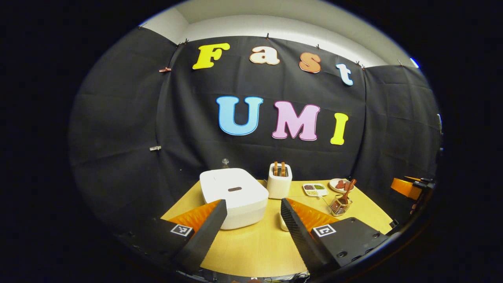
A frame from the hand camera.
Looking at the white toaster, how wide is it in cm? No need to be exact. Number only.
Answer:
13
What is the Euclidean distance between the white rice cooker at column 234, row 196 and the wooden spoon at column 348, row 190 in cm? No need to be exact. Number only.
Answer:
52
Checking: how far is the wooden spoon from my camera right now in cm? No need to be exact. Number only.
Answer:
43
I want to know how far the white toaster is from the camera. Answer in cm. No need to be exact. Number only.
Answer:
60
